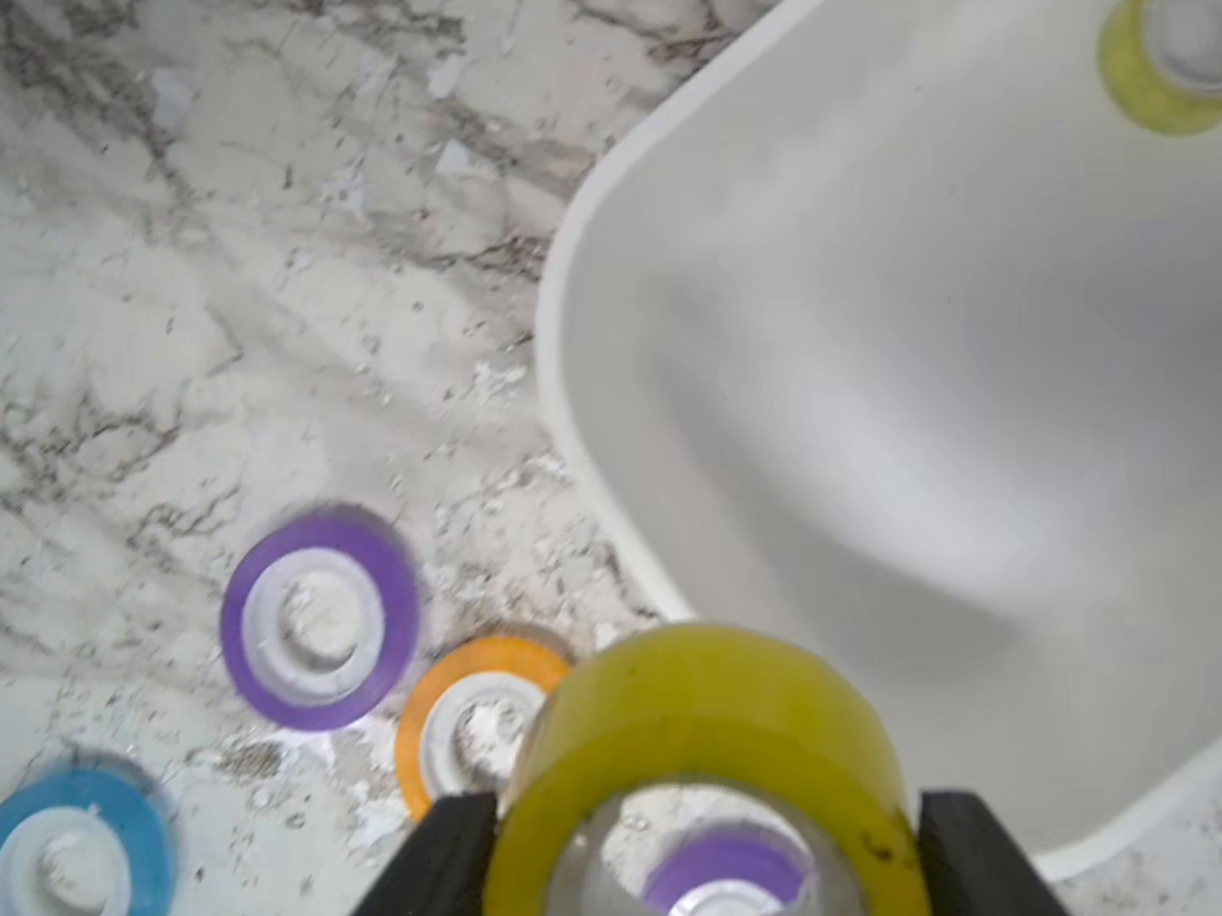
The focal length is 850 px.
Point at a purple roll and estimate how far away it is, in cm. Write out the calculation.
Location: (343, 548)
Opposite edges: (233, 683), (409, 560)
Apparent span = √((409 − 233)² + (683 − 560)²) = 215 px
Actual span ≈ 5.5 cm
Depth = focal length × actual span / apparent span = 850 × 5.5 / 215 = 21.7 cm
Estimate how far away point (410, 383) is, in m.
0.240
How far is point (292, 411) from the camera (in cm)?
24.2
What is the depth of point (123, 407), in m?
0.244
